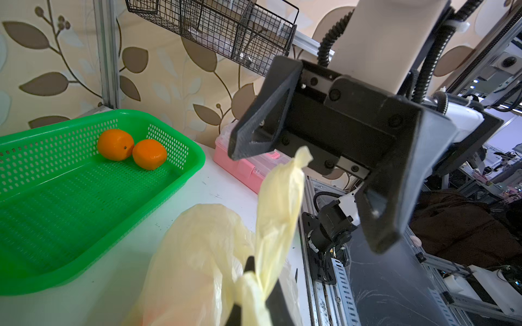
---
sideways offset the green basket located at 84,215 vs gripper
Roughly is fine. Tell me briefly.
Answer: 0.35m left.
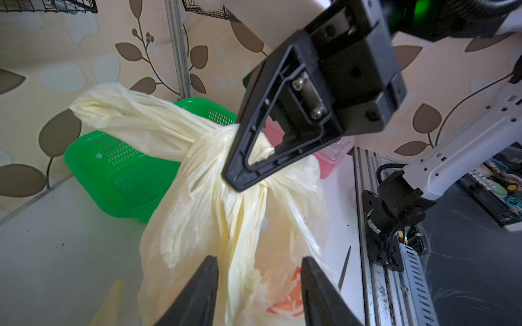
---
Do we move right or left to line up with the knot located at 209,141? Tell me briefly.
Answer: Going by the photo, left.
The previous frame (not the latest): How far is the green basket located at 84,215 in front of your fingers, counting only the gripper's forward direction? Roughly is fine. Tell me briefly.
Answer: 0.21m from the fingertips.
